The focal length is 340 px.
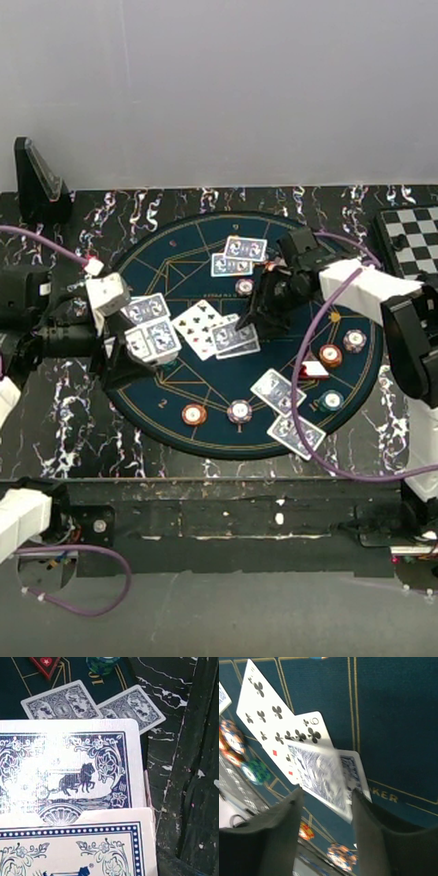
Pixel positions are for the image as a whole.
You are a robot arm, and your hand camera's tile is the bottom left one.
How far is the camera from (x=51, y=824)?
0.367ft

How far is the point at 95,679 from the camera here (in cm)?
46.6

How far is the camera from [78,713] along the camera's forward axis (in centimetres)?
43.7

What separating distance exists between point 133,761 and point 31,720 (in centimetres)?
4.1

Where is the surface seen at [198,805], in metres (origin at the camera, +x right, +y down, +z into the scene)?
(0.113, 0.051, 0.443)

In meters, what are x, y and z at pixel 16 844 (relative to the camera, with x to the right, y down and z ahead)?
(-0.031, 0.026, 0.107)

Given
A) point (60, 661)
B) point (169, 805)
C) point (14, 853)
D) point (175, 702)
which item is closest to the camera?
point (14, 853)

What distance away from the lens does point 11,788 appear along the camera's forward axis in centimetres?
11.6

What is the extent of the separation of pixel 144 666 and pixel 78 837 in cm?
43.1

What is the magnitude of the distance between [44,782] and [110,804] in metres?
0.024

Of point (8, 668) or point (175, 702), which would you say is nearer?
point (8, 668)

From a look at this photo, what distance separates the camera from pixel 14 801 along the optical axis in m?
0.115

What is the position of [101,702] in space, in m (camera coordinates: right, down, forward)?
(-0.012, -0.082, 0.453)

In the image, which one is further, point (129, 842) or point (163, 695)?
point (163, 695)

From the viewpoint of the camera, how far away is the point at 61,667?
0.458 m

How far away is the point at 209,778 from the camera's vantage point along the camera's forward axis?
0.464 meters

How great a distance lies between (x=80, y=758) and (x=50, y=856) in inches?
1.48

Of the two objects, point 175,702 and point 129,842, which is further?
point 175,702

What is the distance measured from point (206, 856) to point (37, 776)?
34.8cm

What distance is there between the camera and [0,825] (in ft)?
0.356

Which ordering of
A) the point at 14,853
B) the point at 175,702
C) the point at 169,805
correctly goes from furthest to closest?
the point at 175,702 → the point at 169,805 → the point at 14,853

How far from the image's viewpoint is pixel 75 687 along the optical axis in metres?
0.451

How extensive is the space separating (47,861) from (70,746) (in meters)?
0.043
